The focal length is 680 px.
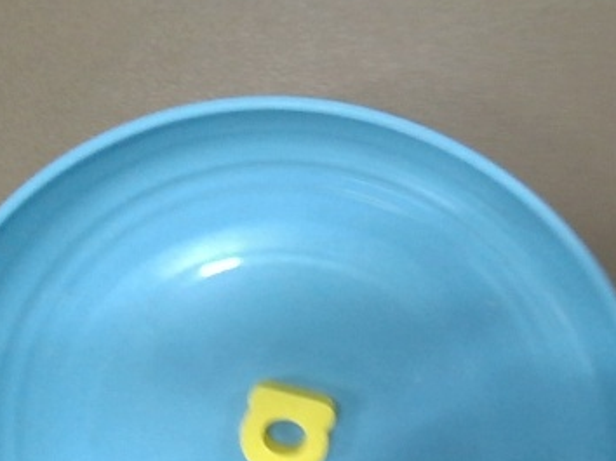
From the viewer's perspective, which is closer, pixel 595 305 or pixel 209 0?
pixel 595 305

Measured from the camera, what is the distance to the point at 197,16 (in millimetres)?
190

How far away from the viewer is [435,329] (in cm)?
18.3

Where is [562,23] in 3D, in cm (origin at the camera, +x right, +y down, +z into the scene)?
(6.8, -5.4, 18.4)

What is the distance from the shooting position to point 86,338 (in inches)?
7.43

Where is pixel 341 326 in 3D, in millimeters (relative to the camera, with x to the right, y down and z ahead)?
(9, 27, 185)

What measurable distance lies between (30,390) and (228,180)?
82 millimetres

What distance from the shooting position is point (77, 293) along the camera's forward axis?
0.187m

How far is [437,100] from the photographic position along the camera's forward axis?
18.7 centimetres

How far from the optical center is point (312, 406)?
0.586 feet

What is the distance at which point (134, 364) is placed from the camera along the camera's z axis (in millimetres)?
189

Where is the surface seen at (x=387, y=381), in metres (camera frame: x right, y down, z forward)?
(0.022, 0.042, 0.185)

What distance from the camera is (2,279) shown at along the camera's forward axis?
0.178 m

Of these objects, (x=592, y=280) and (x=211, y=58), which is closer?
(x=592, y=280)

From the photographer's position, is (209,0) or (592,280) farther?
(209,0)

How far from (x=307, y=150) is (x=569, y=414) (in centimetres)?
9.9

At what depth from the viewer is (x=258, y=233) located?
18.5 centimetres

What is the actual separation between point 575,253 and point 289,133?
76 millimetres

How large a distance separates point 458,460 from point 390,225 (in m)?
0.069

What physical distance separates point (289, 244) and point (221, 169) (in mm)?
27

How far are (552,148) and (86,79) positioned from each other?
12.9 centimetres
